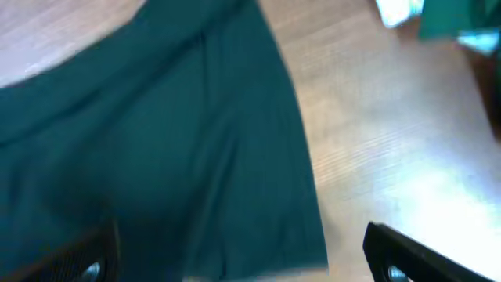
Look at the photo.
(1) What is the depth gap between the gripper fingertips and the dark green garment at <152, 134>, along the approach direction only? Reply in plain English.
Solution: The dark green garment at <152, 134>: 7.0in.
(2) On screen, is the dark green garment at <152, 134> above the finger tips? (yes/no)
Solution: Yes.
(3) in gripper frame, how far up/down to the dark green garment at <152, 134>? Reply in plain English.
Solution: Go 1.4in down.
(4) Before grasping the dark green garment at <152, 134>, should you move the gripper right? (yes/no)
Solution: no
